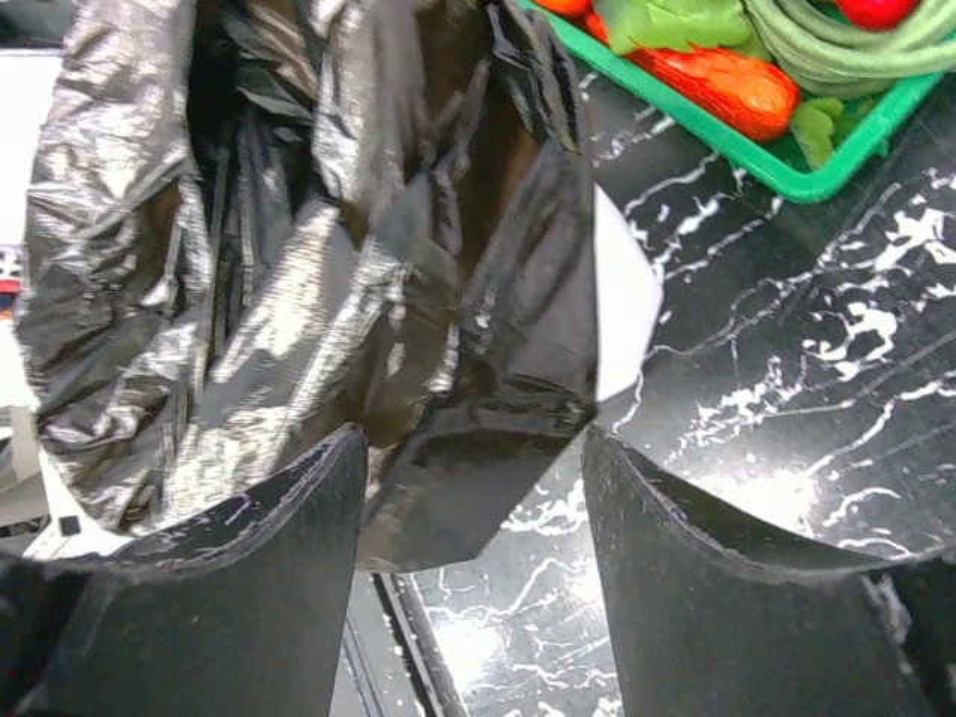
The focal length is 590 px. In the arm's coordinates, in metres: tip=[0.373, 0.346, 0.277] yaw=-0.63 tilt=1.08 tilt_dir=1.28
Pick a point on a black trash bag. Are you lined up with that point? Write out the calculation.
Black trash bag: pixel (309, 220)
Going straight down, the gripper lands at: (476, 441)
Gap right in the picture: about -0.044 m
Gap up in the picture: about 0.062 m
Picture right, in the arm's axes = (cos(yaw), sin(yaw)) = (cos(-0.63), sin(-0.63)) = (0.808, -0.589)
Picture up, in the arm's axes = (-sin(yaw), cos(yaw)) = (0.589, 0.808)
Move = gap right * picture right + gap up * picture up = -0.044 * (0.808, -0.589) + 0.062 * (0.589, 0.808) = (0.001, 0.076) m
Target = tip + move = (0.373, 0.346) + (0.001, 0.076) = (0.374, 0.422) m
Length of the move = sqrt(0.001^2 + 0.076^2) = 0.076 m
Lined up (within 0.02 m)? 0.076 >= 0.02, so no
